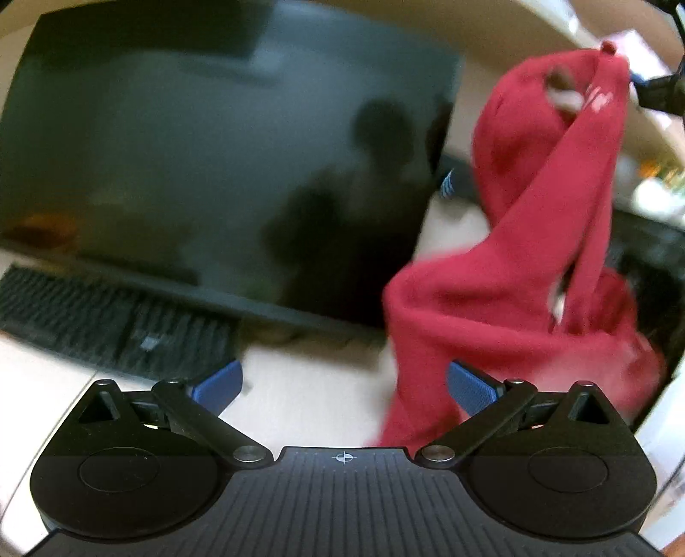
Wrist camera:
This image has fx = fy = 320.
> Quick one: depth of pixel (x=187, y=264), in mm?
378 mm.
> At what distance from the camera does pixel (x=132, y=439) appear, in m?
0.056 m, roughly.
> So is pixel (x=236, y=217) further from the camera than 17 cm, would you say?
Yes.
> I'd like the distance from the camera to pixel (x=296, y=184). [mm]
373 mm.
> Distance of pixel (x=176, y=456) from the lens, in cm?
Depth: 5.4 cm.
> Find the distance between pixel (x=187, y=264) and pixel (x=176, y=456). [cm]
Straight line: 36.8 cm.
